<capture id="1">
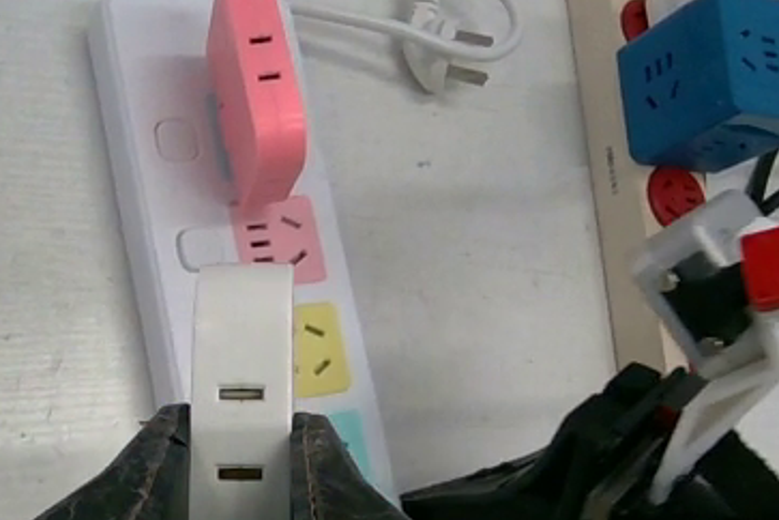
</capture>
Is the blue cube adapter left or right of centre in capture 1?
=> Right
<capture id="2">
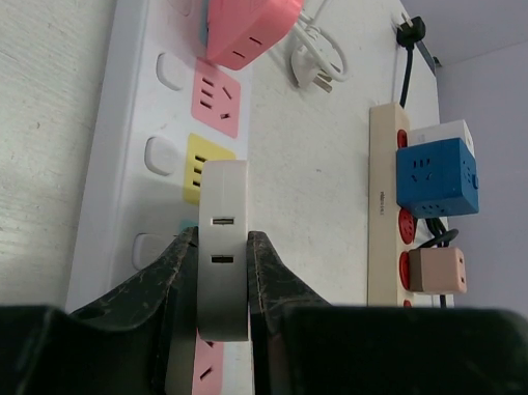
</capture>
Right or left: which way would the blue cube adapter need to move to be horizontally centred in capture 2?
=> Left
